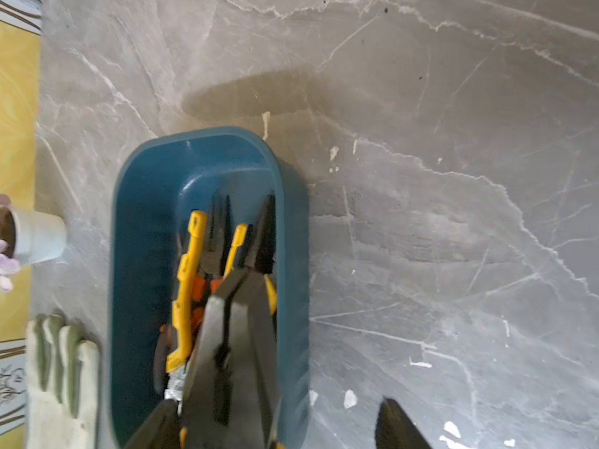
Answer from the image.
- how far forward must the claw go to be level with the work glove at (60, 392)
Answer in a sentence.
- In the pointing direction, the distance still to close between the jaws and the work glove at (60, 392) is 0.224 m.
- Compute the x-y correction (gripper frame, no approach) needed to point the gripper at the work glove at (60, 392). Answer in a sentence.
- It's 0.247 m left and 0.273 m down in the gripper's frame.
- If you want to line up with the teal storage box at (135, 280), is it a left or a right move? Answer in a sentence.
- Relative to my fingers, the teal storage box at (135, 280) is on my left.
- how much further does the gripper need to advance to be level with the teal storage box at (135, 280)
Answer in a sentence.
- The axial distance from the jaws to the teal storage box at (135, 280) is 0.194 m.
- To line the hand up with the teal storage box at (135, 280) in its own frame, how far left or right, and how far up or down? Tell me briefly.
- Shift 0.120 m left and 0.101 m down.
